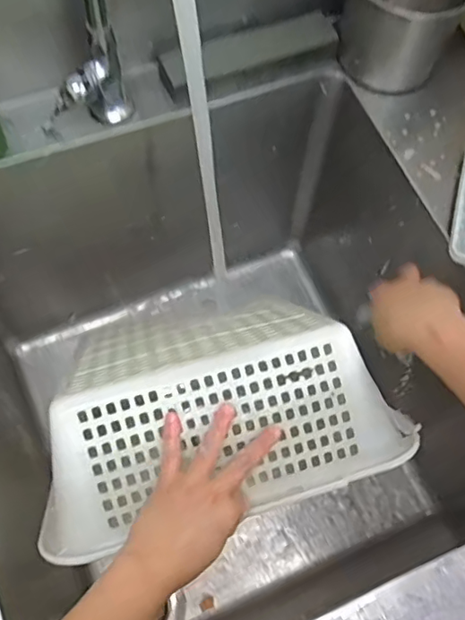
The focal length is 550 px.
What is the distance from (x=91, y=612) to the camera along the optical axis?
0.331m

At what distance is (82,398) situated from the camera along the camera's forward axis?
450 mm

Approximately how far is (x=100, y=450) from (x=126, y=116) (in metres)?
0.373

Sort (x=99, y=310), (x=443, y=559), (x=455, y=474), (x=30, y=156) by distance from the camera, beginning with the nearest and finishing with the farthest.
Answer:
(x=443, y=559), (x=30, y=156), (x=455, y=474), (x=99, y=310)

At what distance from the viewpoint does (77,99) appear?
57.4 cm

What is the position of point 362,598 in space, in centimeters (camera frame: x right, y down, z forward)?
(10.5, 23.4, 42.1)

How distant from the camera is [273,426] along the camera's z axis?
0.456 meters

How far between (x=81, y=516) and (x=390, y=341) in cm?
30.2

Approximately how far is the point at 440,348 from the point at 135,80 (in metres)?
0.472

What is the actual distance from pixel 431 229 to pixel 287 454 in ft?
0.999

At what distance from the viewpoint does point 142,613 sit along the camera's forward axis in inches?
13.78

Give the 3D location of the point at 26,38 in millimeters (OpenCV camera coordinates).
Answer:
(-211, -274, 614)

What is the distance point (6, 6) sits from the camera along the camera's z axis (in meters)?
0.593

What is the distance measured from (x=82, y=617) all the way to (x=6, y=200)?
0.514m

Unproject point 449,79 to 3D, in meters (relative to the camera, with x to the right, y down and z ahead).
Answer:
(0.324, -0.339, 0.874)

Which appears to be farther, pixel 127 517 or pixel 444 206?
pixel 444 206

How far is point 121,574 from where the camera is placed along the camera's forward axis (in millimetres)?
356

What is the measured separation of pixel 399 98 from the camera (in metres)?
0.676

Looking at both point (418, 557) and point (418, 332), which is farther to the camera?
point (418, 557)

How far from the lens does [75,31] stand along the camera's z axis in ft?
2.016

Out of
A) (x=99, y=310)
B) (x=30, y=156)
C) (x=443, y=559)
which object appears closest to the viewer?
(x=443, y=559)

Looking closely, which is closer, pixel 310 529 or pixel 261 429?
pixel 261 429

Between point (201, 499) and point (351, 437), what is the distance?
14.7cm
